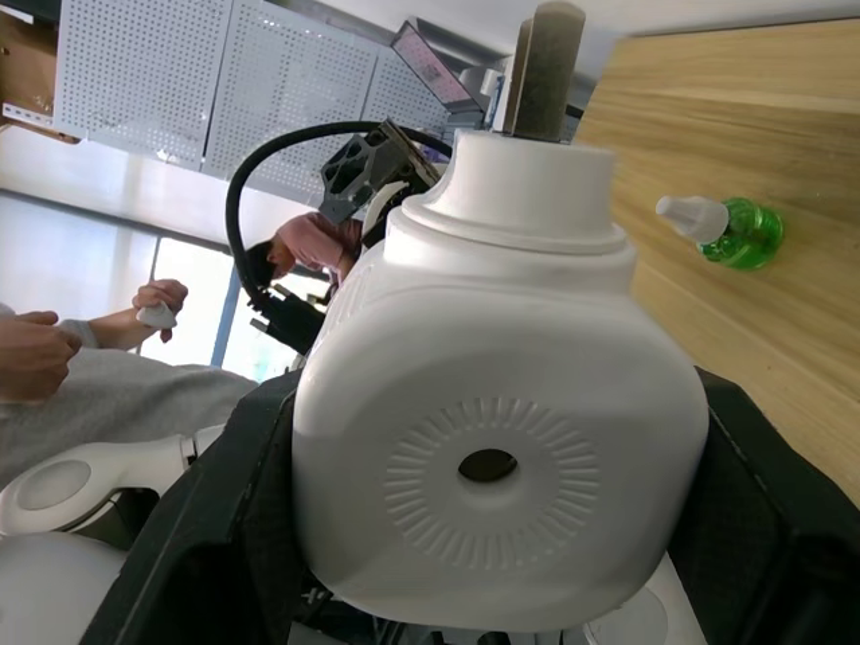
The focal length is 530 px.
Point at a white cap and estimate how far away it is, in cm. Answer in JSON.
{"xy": [715, 227], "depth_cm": 31.3}
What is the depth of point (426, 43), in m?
1.025
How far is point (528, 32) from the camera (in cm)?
6.9
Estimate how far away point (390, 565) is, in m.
0.076
